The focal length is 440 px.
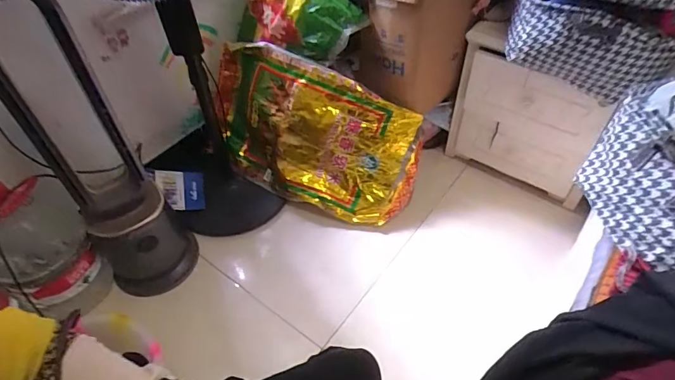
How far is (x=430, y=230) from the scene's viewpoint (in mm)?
1400

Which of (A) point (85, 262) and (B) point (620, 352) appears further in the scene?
(A) point (85, 262)

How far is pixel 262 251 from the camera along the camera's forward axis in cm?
137.3

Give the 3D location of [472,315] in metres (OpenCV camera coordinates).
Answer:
(0.404, 0.378, 1.317)

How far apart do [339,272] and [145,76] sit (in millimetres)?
852

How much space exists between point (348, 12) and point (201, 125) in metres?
0.60

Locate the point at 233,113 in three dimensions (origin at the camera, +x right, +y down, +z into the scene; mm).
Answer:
(-366, -270, 1551)

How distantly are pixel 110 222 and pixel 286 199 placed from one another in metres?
0.54

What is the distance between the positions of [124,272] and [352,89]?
0.83 m

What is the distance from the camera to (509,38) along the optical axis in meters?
1.09

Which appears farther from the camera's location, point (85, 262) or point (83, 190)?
point (85, 262)

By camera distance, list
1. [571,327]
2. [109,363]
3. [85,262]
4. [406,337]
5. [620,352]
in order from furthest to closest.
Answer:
[406,337] > [85,262] > [571,327] > [620,352] > [109,363]

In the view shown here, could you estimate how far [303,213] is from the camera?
4.663 ft

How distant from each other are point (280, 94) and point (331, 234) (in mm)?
477

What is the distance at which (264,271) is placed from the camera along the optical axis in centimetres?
136.0

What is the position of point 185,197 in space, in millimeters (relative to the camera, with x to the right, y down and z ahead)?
(-506, 26, 1457)

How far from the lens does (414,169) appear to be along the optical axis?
1377mm

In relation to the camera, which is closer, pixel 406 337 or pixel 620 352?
pixel 620 352

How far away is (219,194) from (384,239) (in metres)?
0.58

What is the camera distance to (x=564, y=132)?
1255mm

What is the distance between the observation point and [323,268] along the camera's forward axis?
52.92 inches

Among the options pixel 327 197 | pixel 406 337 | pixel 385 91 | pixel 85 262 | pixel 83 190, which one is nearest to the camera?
pixel 83 190

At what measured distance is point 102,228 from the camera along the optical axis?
1065mm
